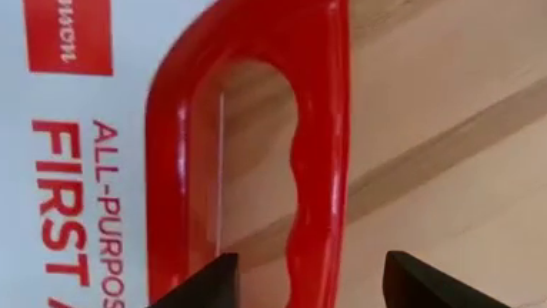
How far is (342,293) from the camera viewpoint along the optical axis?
0.650ft

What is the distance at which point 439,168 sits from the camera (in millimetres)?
182

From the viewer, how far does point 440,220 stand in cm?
18.7

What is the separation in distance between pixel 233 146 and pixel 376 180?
5.9 centimetres

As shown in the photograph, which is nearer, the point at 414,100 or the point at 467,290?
the point at 467,290

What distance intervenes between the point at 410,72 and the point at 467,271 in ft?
0.286

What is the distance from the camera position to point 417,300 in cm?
8.5

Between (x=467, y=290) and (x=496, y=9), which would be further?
(x=496, y=9)

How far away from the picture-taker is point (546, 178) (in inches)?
7.08

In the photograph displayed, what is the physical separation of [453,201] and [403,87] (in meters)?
0.051

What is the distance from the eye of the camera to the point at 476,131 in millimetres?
178

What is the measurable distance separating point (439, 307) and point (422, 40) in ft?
0.395

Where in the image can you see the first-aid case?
(86, 117)

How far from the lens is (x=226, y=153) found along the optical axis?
0.184 meters

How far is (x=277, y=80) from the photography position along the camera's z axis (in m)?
0.176

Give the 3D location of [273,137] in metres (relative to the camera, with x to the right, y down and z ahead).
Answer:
(0.000, -0.006, 0.182)

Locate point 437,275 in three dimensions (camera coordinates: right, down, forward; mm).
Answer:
(33, 24, 90)
